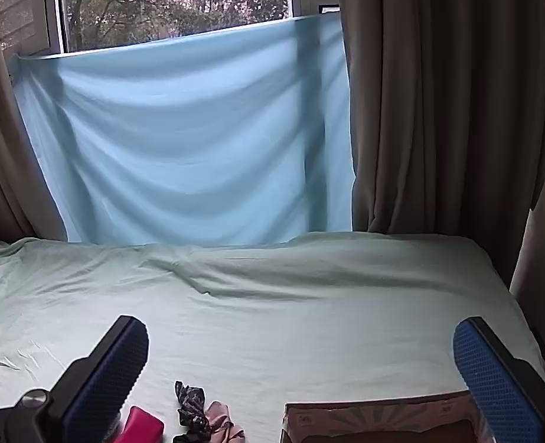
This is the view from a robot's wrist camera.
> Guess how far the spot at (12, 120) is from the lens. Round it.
40 in
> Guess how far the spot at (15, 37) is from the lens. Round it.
40 in
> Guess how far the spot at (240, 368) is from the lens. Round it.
26 in
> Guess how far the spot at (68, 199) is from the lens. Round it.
50 in
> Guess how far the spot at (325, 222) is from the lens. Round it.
47 in
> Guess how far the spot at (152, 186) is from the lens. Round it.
47 in
